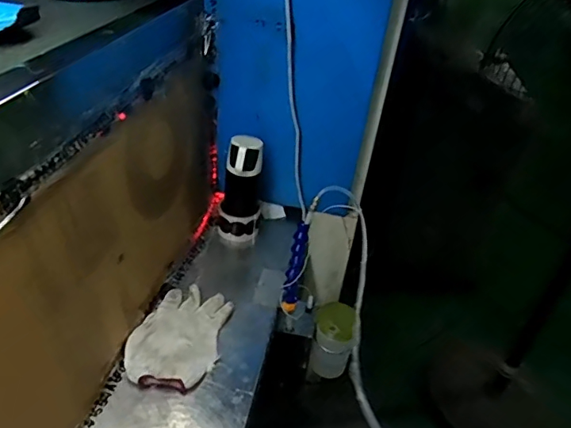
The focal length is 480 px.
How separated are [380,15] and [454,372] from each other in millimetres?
903

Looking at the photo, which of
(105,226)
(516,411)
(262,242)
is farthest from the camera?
(516,411)

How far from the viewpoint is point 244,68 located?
874 millimetres

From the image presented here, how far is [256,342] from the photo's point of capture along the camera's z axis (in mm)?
743

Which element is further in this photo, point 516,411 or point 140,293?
point 516,411

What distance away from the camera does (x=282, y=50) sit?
0.840m

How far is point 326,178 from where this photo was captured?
38.01 inches

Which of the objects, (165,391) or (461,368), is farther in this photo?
(461,368)

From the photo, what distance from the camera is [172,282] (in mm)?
831

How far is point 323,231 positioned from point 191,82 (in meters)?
0.404

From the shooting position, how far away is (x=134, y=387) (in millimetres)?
662

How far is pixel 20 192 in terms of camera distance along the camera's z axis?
451mm

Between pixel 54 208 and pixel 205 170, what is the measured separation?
18.24 inches

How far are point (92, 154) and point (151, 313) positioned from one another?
29.0 cm

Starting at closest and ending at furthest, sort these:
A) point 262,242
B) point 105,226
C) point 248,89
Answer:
1. point 105,226
2. point 248,89
3. point 262,242

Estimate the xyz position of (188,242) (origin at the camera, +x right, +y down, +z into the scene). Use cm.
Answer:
(-18.0, 5.2, 89.4)

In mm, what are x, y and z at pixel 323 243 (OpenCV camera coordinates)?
(82, 63, 1029)

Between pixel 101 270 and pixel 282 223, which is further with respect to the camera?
pixel 282 223

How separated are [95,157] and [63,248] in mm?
114

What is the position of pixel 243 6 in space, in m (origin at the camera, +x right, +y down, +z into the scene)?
(-0.070, -0.349, 0.813)

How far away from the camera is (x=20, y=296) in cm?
46.9

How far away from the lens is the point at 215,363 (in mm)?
702

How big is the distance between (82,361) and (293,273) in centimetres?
32.9
